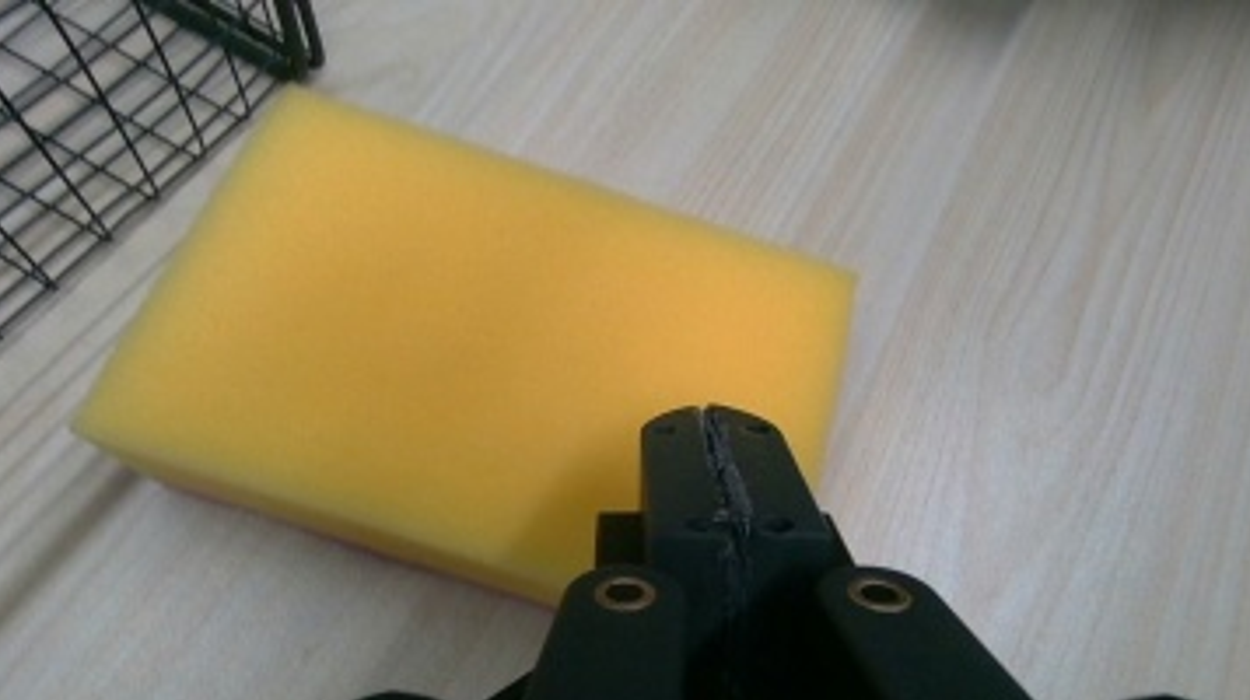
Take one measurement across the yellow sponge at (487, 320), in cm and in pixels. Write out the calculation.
Physical size: about 7.1 cm
Edge pixels: (410, 557), (537, 168)
Size in the image = sqrt((537 - 410)^2 + (557 - 168)^2) = 409 px
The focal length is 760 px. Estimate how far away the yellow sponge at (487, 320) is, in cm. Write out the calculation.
Depth = focal length * physical size / size in the image = 760 * 7.1 / 409 = 13.2 cm
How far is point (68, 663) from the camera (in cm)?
12.1
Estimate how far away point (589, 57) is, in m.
0.19
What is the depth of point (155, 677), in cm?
12.3
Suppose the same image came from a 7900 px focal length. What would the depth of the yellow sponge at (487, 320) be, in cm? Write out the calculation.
Depth = focal length * physical size / size in the image = 7900 * 7.1 / 409 = 137.1 cm
